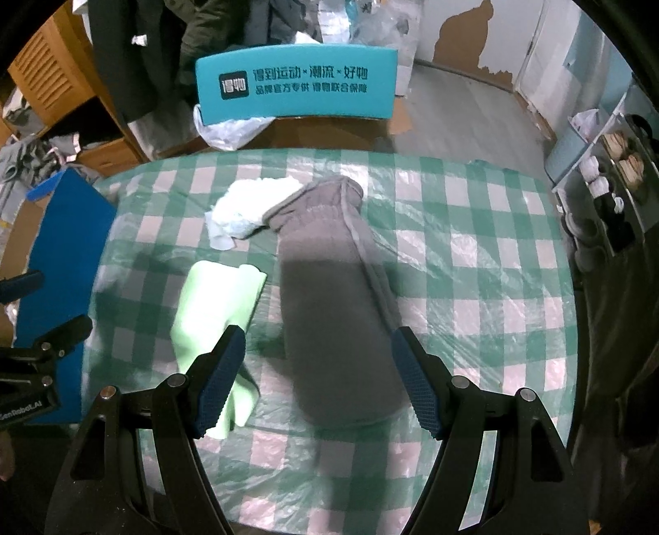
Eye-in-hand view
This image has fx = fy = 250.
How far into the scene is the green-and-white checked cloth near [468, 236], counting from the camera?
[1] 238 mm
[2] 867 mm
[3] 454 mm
1
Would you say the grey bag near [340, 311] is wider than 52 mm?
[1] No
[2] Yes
2
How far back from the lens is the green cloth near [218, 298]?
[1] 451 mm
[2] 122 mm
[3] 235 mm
3
